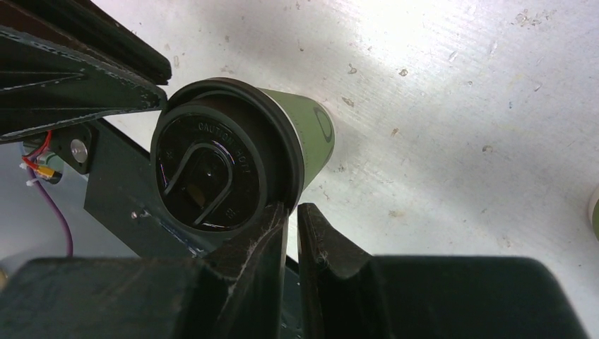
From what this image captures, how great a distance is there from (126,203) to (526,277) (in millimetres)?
421

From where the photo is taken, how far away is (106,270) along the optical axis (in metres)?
0.033

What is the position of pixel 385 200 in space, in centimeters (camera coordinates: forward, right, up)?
(24.8, 7.1, -2.6)

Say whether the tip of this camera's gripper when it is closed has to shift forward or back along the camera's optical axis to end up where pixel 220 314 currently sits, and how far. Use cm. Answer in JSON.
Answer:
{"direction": "back", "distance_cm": 10.3}

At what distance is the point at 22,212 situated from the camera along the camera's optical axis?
19.41 inches

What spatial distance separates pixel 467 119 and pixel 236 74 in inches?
7.46

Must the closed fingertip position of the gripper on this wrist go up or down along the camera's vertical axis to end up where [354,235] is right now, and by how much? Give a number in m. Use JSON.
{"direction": "down", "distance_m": 0.040}

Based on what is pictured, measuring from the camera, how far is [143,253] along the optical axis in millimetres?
389

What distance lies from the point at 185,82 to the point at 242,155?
0.644 feet

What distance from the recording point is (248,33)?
259mm

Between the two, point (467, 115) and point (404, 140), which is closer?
point (467, 115)

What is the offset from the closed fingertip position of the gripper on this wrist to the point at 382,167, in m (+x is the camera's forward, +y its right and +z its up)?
(0.093, 0.070, 0.019)

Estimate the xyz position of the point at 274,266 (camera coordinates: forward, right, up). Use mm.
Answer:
(100, -7, -32)

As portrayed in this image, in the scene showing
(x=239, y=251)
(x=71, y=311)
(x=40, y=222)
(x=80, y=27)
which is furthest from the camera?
(x=40, y=222)

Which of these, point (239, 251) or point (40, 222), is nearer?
point (239, 251)

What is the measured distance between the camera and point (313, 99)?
250 millimetres

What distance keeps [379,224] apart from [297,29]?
0.561 feet

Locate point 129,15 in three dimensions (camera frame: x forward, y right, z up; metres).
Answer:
(0.307, -0.170, 0.156)

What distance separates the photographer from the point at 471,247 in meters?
0.230

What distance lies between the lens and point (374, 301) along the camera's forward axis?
0.103 ft

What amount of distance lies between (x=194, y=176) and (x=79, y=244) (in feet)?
1.343

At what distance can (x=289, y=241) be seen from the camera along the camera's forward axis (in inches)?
11.66

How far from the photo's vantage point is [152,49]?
154 millimetres

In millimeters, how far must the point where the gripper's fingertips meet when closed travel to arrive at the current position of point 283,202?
4

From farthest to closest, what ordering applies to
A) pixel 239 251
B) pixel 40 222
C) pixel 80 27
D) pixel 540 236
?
1. pixel 40 222
2. pixel 540 236
3. pixel 80 27
4. pixel 239 251

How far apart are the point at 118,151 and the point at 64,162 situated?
0.114 m

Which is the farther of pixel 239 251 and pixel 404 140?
pixel 404 140
